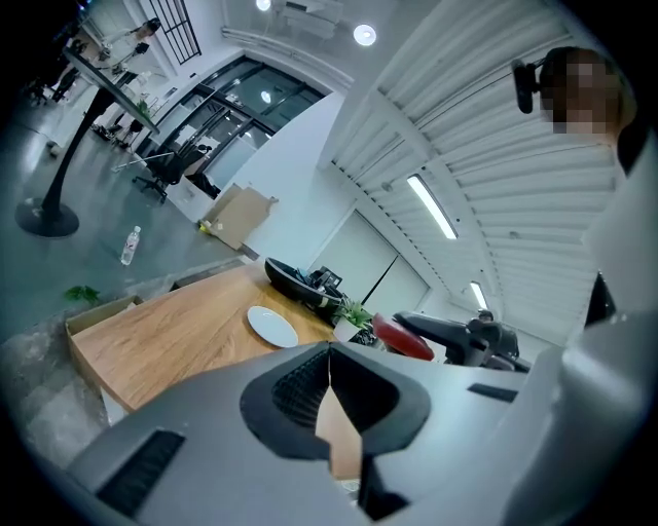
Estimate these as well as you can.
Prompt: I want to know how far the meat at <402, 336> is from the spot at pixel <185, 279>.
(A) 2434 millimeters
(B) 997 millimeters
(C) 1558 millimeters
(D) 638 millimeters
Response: (C)

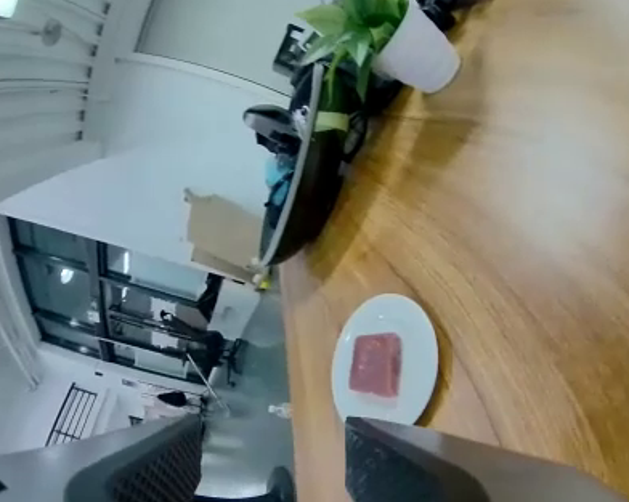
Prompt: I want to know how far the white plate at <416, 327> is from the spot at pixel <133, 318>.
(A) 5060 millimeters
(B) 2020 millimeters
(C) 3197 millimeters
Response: (A)

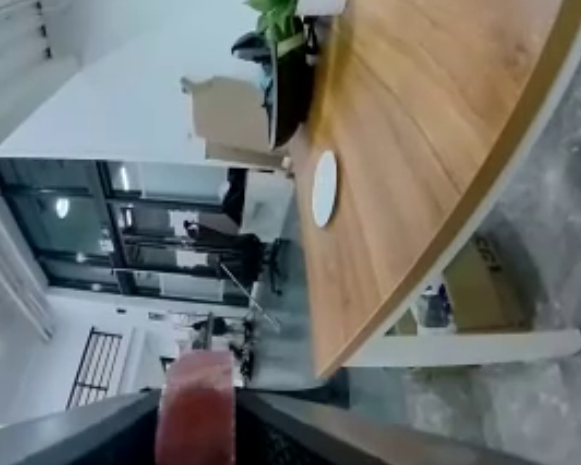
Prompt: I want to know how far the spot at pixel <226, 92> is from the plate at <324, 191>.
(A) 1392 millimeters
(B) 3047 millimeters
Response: (B)

